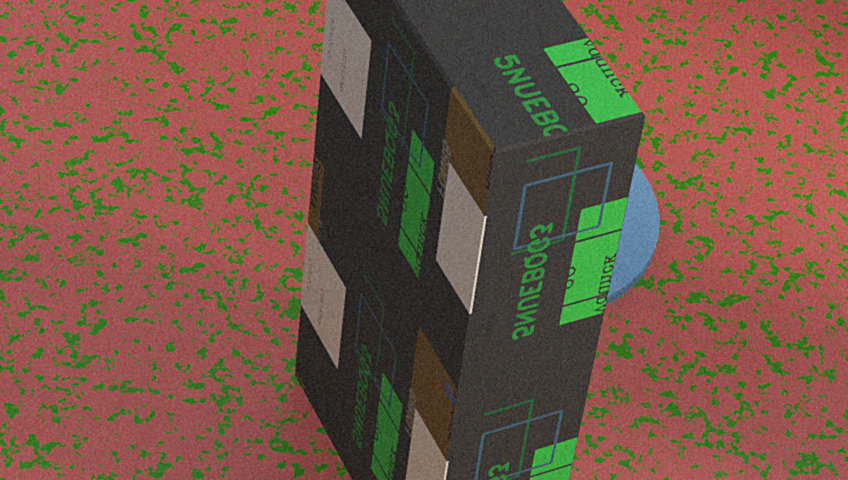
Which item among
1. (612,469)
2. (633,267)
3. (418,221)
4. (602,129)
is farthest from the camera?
(633,267)

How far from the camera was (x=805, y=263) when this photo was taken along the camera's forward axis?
2.663ft

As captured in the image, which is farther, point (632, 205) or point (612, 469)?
point (632, 205)

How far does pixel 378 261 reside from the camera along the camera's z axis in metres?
0.668

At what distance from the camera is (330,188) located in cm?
68.8

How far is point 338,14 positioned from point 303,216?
164 mm

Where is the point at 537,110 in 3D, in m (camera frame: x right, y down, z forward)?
(0.026, -0.030, 0.591)

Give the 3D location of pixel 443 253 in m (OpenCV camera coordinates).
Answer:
(0.005, 0.003, 0.624)

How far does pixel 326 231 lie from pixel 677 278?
147 mm

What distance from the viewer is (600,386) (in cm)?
76.7

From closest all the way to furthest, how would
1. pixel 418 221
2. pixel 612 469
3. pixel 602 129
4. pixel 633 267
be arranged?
1. pixel 602 129
2. pixel 418 221
3. pixel 612 469
4. pixel 633 267

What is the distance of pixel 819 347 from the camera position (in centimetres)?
78.7

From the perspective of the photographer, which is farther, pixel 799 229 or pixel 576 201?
pixel 799 229

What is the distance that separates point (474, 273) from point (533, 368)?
0.153ft

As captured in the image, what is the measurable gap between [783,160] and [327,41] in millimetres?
232

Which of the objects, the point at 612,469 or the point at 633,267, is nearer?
the point at 612,469

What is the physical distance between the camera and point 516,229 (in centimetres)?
60.3

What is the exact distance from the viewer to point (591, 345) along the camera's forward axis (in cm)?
64.9

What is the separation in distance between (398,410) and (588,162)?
0.115 meters

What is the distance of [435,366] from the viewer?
0.648m

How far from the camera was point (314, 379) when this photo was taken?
2.434 feet

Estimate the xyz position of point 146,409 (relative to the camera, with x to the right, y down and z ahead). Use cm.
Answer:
(-8.0, 4.9, 74.5)

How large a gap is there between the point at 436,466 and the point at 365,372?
4.5 centimetres
